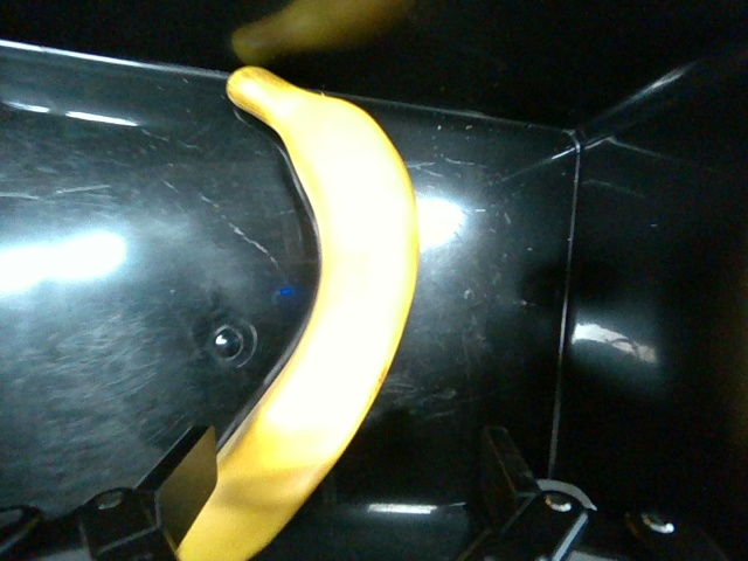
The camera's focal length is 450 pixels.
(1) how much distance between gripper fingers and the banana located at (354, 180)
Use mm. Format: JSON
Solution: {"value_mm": 99}
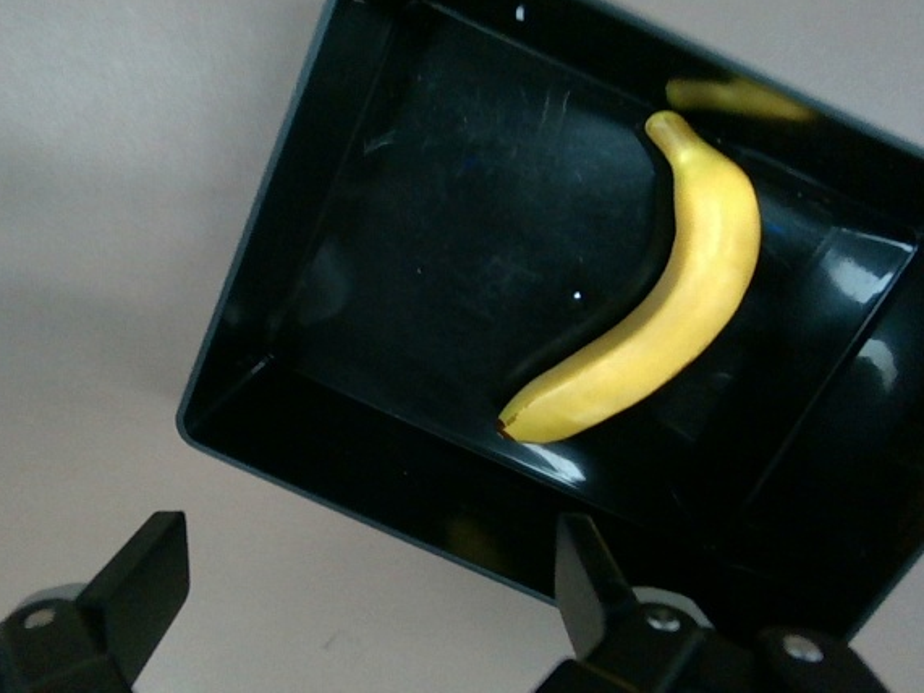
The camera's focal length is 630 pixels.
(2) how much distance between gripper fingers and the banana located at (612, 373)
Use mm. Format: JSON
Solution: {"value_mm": 215}
